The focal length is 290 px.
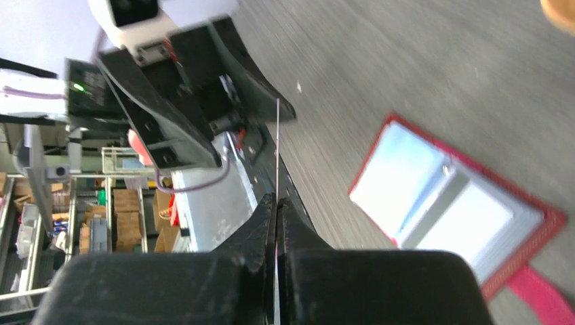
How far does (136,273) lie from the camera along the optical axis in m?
0.033

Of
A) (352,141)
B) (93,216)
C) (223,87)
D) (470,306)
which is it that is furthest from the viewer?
(93,216)

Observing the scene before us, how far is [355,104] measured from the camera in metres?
0.331

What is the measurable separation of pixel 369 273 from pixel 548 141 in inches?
8.93

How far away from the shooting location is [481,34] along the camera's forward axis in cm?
22.3

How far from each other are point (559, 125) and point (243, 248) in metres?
0.219

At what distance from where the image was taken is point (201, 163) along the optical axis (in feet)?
0.691

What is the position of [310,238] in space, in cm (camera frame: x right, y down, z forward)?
(0.8, 2.2, 8.9)

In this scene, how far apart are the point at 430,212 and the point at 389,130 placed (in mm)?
87

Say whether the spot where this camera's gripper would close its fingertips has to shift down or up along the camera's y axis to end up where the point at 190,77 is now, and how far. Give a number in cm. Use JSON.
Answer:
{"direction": "up", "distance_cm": 9.6}

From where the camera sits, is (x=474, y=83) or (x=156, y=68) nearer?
(x=474, y=83)

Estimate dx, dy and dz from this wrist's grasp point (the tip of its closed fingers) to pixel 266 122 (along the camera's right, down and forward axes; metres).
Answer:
(-0.013, -0.057, 0.116)

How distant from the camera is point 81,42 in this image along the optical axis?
0.620 meters

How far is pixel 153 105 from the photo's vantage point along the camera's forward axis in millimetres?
209

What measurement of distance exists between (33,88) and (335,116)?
0.401 m

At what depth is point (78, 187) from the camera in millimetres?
4126

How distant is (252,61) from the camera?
10.23 inches

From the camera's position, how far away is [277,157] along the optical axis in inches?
18.06

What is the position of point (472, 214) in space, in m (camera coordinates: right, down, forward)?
(0.137, 0.035, 0.211)

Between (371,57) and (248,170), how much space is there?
309mm

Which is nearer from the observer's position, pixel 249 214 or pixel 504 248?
pixel 504 248

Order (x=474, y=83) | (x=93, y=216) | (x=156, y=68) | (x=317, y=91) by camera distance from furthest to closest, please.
(x=93, y=216)
(x=317, y=91)
(x=156, y=68)
(x=474, y=83)

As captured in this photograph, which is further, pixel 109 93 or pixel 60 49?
pixel 60 49

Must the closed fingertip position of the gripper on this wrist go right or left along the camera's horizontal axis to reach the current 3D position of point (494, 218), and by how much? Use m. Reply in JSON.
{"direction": "right", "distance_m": 0.147}

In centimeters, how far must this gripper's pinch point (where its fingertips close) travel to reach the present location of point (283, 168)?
30.6

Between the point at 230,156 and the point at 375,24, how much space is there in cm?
39.9

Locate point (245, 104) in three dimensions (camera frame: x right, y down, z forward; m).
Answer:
(-0.036, -0.059, 0.278)
